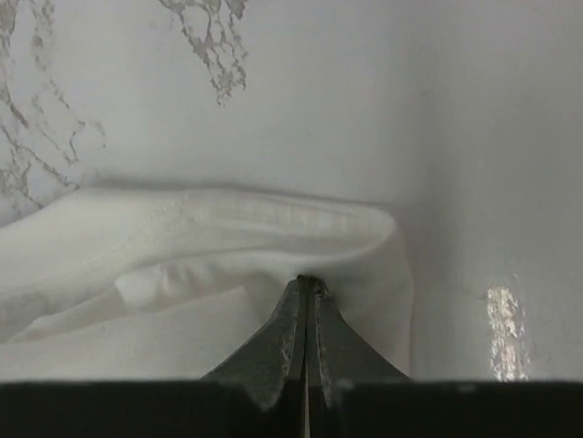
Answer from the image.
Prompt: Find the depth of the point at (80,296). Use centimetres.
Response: 17.6

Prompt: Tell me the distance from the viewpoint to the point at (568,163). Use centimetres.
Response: 13.3

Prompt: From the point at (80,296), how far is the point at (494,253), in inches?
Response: 5.6

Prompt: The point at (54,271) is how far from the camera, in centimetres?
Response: 17.7

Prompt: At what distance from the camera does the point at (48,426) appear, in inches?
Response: 1.3

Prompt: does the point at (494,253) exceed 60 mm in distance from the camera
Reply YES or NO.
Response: YES

